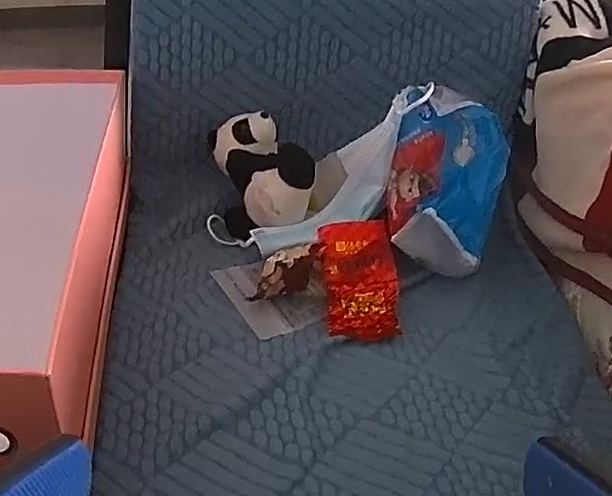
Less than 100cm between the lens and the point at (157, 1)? yes
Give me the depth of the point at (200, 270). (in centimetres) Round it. 54cm
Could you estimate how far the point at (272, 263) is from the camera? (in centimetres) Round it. 51cm
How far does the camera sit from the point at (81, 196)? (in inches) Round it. 23in
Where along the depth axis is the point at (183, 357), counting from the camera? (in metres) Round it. 0.46m
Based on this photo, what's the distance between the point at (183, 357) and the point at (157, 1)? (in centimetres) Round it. 28cm
